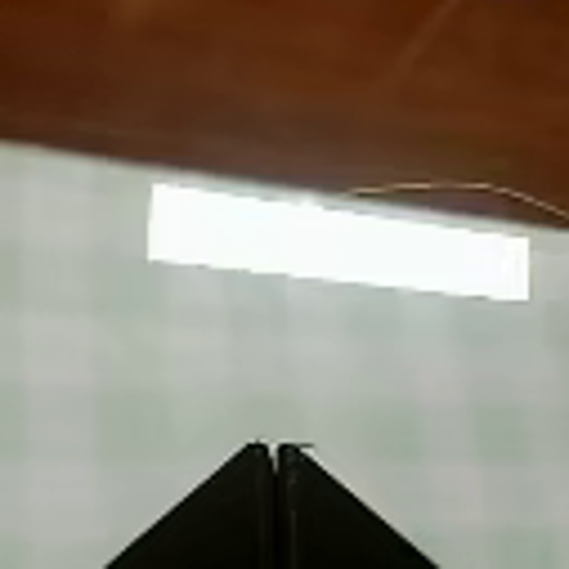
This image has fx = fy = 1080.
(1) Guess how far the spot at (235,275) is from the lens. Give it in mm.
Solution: The depth of the spot at (235,275) is 605mm.
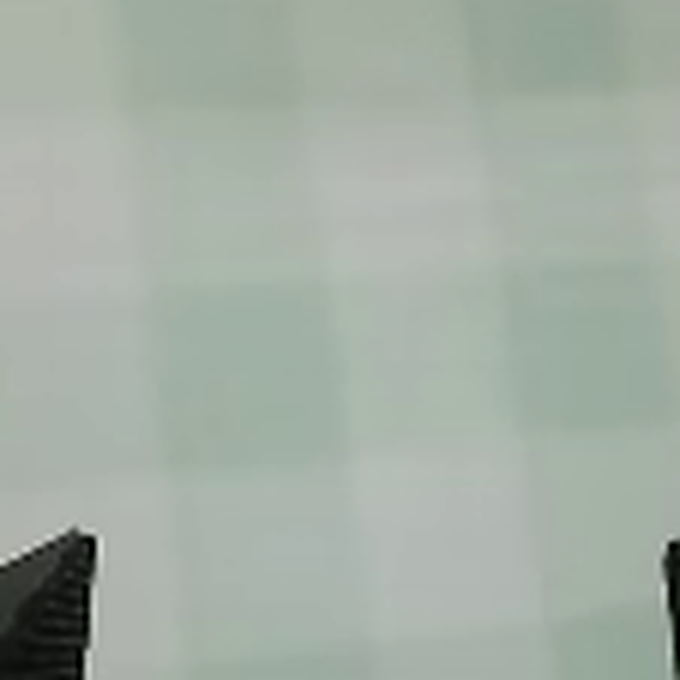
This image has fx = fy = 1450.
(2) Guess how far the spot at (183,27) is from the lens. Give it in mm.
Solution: The depth of the spot at (183,27) is 318mm.
